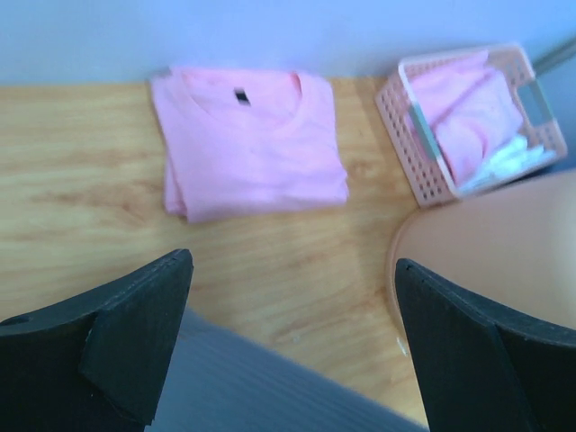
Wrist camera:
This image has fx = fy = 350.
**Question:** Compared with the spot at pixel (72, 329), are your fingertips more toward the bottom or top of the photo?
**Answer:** top

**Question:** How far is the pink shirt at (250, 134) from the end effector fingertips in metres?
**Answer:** 0.322

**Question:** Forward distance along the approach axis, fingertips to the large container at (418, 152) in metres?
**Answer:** 0.319

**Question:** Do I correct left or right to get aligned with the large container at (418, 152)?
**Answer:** right

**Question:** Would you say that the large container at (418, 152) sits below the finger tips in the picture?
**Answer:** no

